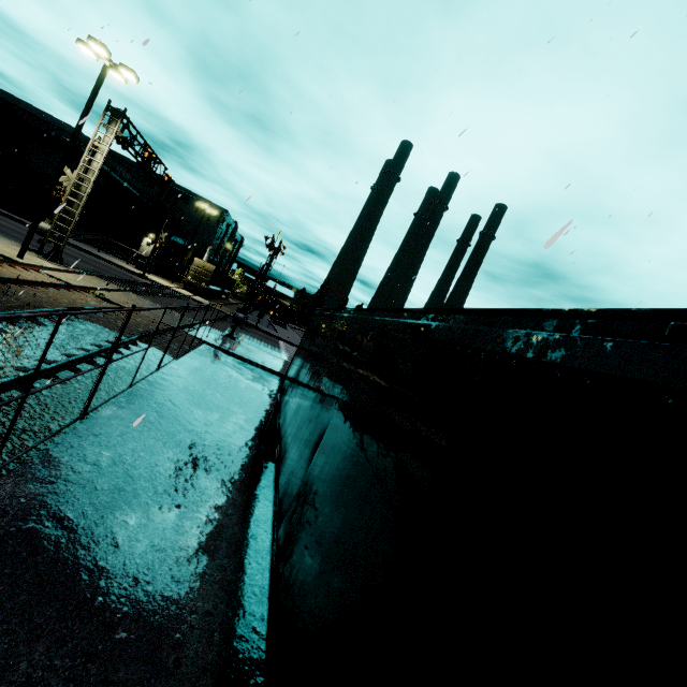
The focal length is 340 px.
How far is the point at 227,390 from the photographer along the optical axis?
1252 centimetres

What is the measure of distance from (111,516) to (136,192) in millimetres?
59392

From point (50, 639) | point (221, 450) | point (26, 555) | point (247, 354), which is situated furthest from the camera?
point (247, 354)

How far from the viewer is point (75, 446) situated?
5238 mm

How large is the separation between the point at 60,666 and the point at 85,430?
3604 millimetres

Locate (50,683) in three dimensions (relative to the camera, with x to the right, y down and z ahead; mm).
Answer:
(-2378, 2762, 2793)

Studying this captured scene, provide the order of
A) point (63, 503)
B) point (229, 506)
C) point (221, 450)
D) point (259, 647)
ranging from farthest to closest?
point (221, 450) → point (229, 506) → point (63, 503) → point (259, 647)

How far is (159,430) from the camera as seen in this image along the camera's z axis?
7000 mm

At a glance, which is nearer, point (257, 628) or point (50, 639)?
point (50, 639)

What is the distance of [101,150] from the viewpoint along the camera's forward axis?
1816 centimetres

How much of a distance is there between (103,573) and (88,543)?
1.31 ft

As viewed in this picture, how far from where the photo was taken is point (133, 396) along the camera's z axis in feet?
25.5

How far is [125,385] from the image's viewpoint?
314 inches

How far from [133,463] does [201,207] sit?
71438 millimetres

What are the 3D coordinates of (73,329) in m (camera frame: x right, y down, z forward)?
(-7.71, -0.41, 9.80)

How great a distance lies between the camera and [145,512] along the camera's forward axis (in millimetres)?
4973

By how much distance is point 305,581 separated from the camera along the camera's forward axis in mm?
2510

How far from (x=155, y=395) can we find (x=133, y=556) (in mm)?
4754

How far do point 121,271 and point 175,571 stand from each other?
116 feet

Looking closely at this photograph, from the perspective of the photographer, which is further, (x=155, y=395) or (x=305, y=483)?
(x=155, y=395)

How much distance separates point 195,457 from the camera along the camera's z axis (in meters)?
7.12

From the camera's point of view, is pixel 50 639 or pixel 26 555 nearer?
pixel 50 639

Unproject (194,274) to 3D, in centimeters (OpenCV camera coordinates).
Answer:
(-1803, -840, 4166)
